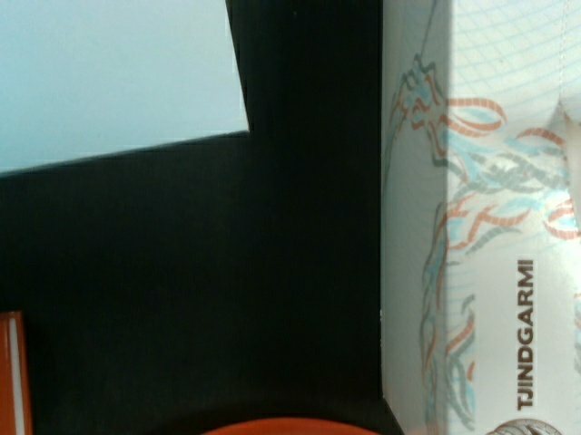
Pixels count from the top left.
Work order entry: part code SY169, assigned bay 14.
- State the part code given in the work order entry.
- The part code is SY169.
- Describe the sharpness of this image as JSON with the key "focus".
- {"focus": "slightly soft"}
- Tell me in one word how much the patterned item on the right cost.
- Unknown
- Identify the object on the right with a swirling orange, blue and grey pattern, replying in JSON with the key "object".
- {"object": "box"}
- Order the spot at (10, 371) and the white box at (480, 227) by distance to the camera: which is closest?
- The white box
- From this vantage point, how far off is the spot at (119, 82) in millimeters?
- 219 mm
- How far is the white box at (480, 227) away from the spot at (119, 82) in millimeters?
- 153 mm
- please estimate depth for the point at (385, 197)
(Unit: millimeters)
- 218 mm
